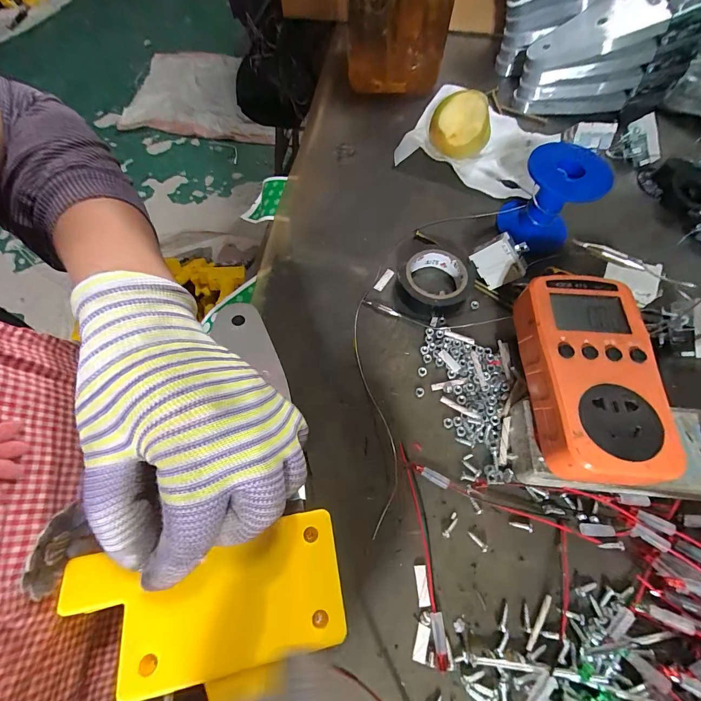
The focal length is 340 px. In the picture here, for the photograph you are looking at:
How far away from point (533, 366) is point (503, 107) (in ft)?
1.211

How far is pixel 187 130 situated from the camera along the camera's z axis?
143.0cm

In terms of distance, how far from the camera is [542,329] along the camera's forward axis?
8.36 inches

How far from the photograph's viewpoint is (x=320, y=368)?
27.4 centimetres

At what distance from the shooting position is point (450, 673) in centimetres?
19.2

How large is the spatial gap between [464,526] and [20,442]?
245 mm

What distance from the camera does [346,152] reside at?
1.211 ft

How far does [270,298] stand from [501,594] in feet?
0.880

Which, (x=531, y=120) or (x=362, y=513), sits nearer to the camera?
(x=362, y=513)

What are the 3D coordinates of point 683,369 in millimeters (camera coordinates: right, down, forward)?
(266, 15, 271)

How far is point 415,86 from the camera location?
437 mm

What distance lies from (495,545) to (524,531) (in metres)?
0.022

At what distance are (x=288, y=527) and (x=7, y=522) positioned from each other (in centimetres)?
12.0

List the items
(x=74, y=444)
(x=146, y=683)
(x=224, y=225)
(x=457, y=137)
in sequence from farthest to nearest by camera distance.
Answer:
(x=224, y=225), (x=457, y=137), (x=74, y=444), (x=146, y=683)

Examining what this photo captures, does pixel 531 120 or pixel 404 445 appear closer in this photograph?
pixel 404 445

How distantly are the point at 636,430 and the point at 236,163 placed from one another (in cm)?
150.8

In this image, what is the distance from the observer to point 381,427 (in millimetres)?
252

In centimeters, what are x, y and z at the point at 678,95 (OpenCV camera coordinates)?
(38.1, -29.7, 39.5)

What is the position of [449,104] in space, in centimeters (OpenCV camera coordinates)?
(9.7, -24.1, 33.3)

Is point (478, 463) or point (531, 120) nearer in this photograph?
point (478, 463)

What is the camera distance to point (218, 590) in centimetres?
16.4

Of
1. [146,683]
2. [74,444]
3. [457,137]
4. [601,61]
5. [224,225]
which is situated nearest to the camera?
[146,683]

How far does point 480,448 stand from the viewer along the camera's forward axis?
241mm
